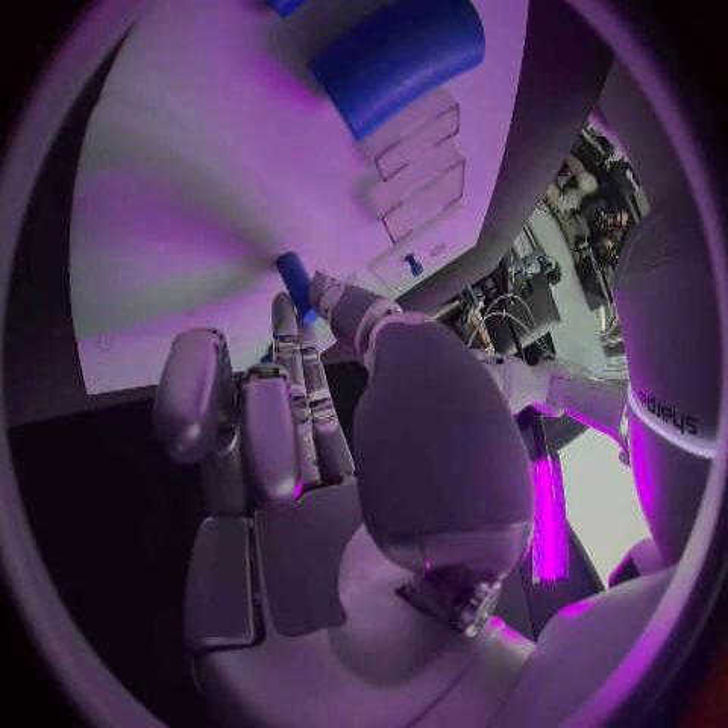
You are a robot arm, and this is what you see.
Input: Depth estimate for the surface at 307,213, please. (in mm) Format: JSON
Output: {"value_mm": 116}
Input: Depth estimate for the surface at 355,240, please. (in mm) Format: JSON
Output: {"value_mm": 164}
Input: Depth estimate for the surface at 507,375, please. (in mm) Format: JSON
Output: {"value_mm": 340}
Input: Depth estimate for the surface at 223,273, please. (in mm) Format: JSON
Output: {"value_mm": 118}
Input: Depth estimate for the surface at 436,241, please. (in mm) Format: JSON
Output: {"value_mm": 222}
